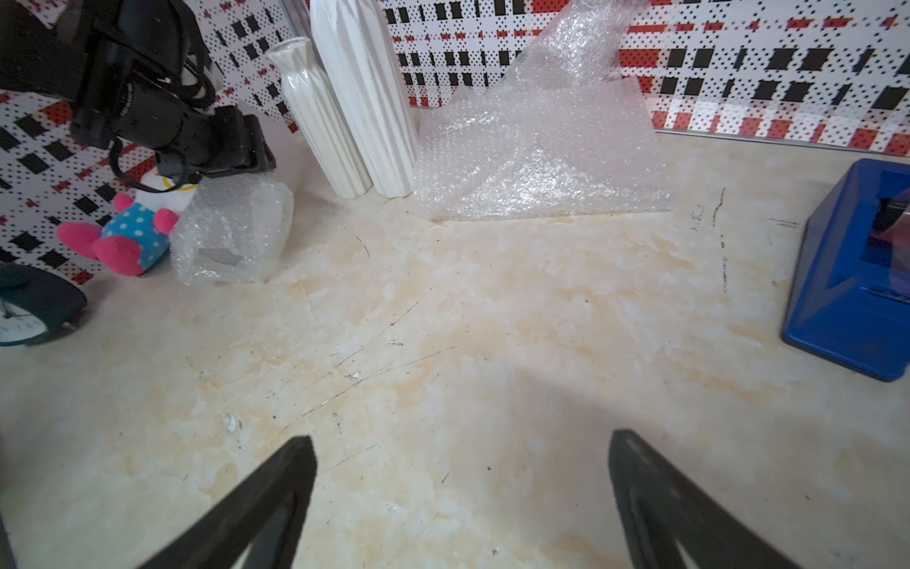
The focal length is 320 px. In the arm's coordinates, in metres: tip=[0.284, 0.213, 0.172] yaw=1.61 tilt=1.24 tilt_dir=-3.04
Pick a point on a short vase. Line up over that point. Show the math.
Short vase: at (316, 113)
Spot straight below the gripper: (505, 542)
Gap right in the image: about -0.183 m
Gap up in the image: about 0.376 m
Image right, in the arm's axes = (cos(yaw), sin(yaw)) = (cos(1.61), sin(1.61)) = (-0.039, 0.999)
Image up, in the arm's axes = (-sin(yaw), cos(yaw)) = (-0.999, -0.039)
Move = gap right * image right + gap up * image up = -0.183 * (-0.039, 0.999) + 0.376 * (-0.999, -0.039) = (-0.368, -0.197) m
New position = tip + move = (0.284, 0.213) + (-0.368, -0.197) = (-0.084, 0.016) m
Length of the move = sqrt((-0.368)^2 + (-0.197)^2) = 0.417 m
Lined up before moving (within 0.02 m)? 0.417 >= 0.02, so no
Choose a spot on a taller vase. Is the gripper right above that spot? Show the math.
Taller vase: at (375, 97)
Spot straight below the gripper: (505, 542)
Gap right in the image: about -0.102 m
Gap up in the image: about 0.361 m
Image right, in the arm's axes = (cos(yaw), sin(yaw)) = (cos(1.61), sin(1.61)) = (-0.039, 0.999)
Image up, in the arm's axes = (-sin(yaw), cos(yaw)) = (-0.999, -0.039)
Move = gap right * image right + gap up * image up = -0.102 * (-0.039, 0.999) + 0.361 * (-0.999, -0.039) = (-0.357, -0.116) m
New position = tip + move = (0.284, 0.213) + (-0.357, -0.116) = (-0.073, 0.097) m
Length of the move = sqrt((-0.357)^2 + (-0.116)^2) = 0.375 m
Lined up (within 0.02 m)? 0.375 >= 0.02, so no
